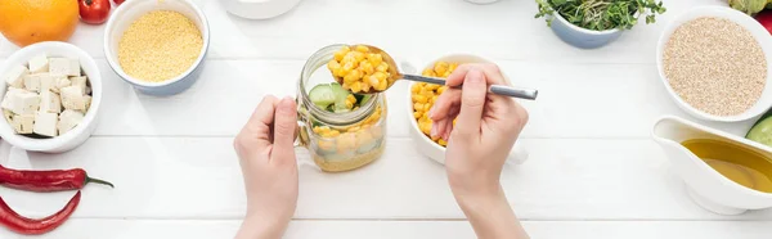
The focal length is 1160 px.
### Could you tell me whether the white ceramic bowl at (435, 147) would fit into a gap 200 mm wide? Return JSON.
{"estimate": true}

### Could you tell me the width of the glass jar? [millimeters] Return JSON.
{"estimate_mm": 91}

### Please, the length of the metal spoon? [millimeters] Return JSON.
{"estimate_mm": 173}

